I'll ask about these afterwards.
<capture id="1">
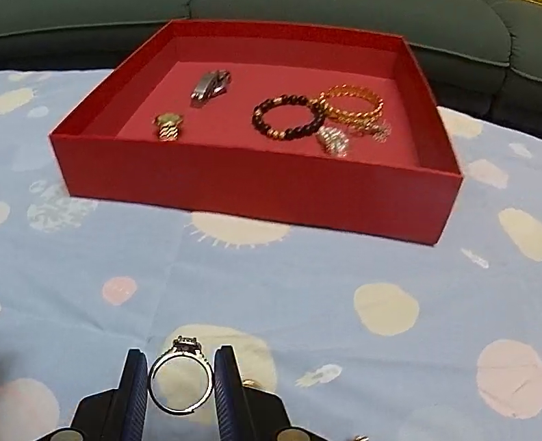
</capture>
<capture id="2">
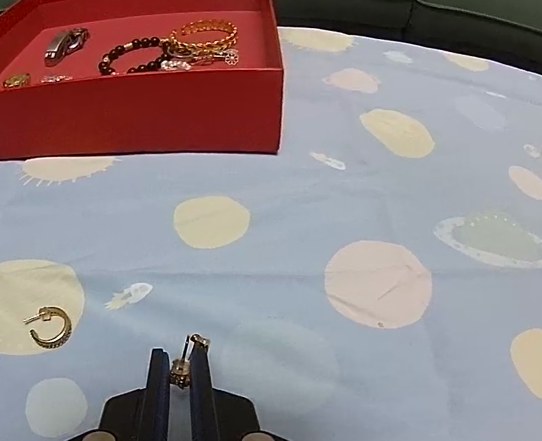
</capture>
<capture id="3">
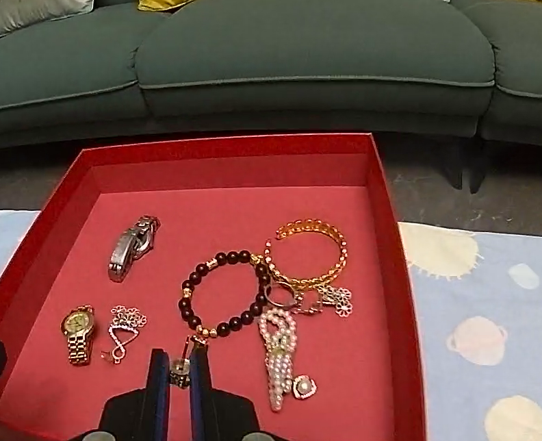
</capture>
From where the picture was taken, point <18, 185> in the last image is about 1.092 m away.
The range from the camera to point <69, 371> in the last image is 0.224 m.
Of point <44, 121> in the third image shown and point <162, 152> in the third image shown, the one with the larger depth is point <44, 121> in the third image shown.
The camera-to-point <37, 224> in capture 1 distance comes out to 0.241 m.
